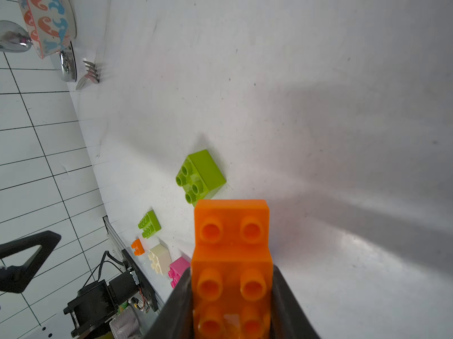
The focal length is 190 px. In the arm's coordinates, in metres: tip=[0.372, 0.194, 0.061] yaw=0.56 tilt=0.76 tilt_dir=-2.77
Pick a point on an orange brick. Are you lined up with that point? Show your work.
Orange brick: pixel (232, 234)
Where the gripper would land if it went straight down: (280, 233)
Error right in the image ≈ 0.002 m
Error up in the image ≈ 0.026 m
Image right, in the arm's axes = (cos(yaw), sin(yaw)) = (cos(0.56), sin(0.56)) = (0.847, 0.531)
Image up, in the arm's axes = (-sin(yaw), cos(yaw)) = (-0.531, 0.847)
Move = error right × image right + error up × image up = 0.002 × (0.847, 0.531) + 0.026 × (-0.531, 0.847) = (-0.012, 0.023) m
New position = tip + move = (0.372, 0.194) + (-0.012, 0.023) = (0.360, 0.217) m
Length of the move = √((-0.012)² + 0.023²) = 0.026 m
Lined up (within 0.02 m)? 0.026 ≥ 0.02, so no
